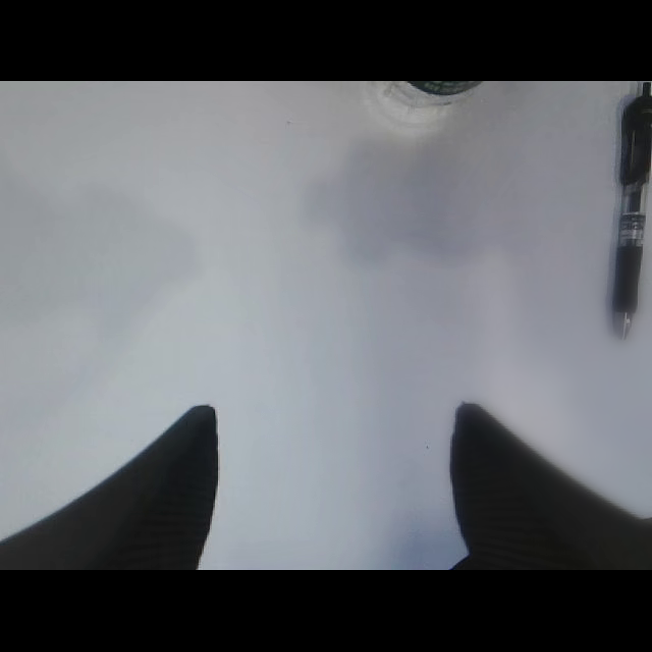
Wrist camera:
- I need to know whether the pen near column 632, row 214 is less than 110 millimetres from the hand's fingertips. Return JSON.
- {"estimate": false}
